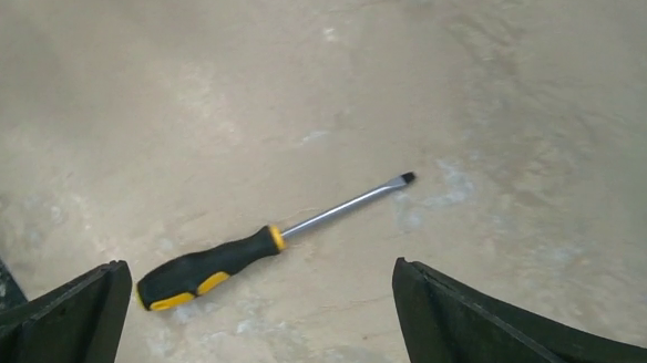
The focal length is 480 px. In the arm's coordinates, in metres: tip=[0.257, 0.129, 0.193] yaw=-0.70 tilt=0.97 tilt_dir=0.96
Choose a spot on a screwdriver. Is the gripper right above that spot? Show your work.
Screwdriver: pixel (185, 277)
Going straight down, the gripper lands at: (294, 278)
Gap right in the image: about -0.068 m
Gap up in the image: about 0.002 m
Image right, in the arm's axes = (cos(yaw), sin(yaw)) = (cos(-0.70), sin(-0.70)) = (0.765, -0.644)
Image up, in the arm's axes = (-sin(yaw), cos(yaw)) = (0.644, 0.765)
Move = gap right * image right + gap up * image up = -0.068 * (0.765, -0.644) + 0.002 * (0.644, 0.765) = (-0.051, 0.045) m
Goal = tip + move = (0.257, 0.129) + (-0.051, 0.045) = (0.206, 0.174) m
Distance to move = sqrt((-0.051)^2 + 0.045^2) = 0.068 m
Lined up (within 0.02 m)? 0.068 >= 0.02, so no
